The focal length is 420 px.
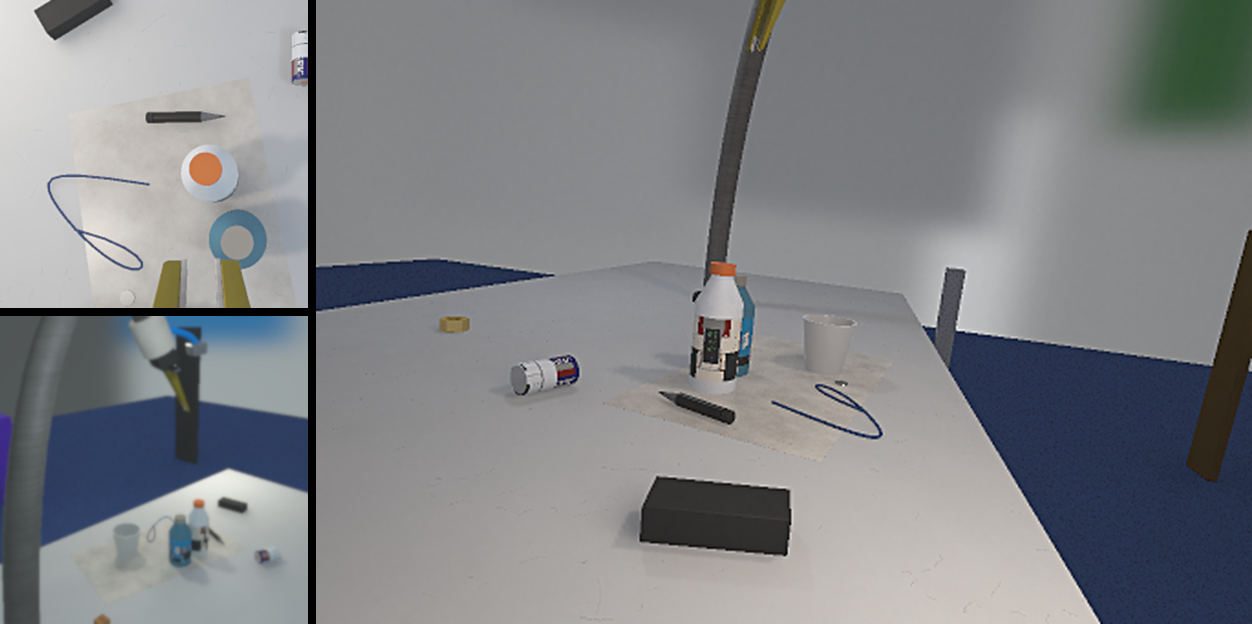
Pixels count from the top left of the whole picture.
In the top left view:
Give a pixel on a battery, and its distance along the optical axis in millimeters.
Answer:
[305, 57], 486 millimeters

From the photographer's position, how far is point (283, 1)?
21.01 inches

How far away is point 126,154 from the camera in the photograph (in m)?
0.55

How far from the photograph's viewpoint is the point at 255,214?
0.51 metres

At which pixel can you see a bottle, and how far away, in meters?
(237, 237), 0.382 meters

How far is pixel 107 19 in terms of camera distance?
0.58m

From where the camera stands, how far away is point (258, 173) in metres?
0.51

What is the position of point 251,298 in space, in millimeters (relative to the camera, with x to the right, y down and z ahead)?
(116, 173, 497)

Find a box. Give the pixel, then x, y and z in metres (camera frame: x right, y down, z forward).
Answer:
(72, 8), at (-0.105, -0.192, 0.565)

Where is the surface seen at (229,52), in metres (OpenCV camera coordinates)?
(0.099, -0.134, 0.540)

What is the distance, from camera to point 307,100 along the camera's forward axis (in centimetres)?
51.1

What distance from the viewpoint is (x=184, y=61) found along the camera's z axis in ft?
1.81

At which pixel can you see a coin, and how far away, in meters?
[127, 297], 0.527 meters

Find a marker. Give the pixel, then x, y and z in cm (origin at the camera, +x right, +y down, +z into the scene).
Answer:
[180, 116], at (3.4, -4.7, 52.8)

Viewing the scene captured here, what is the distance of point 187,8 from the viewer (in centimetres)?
56.0
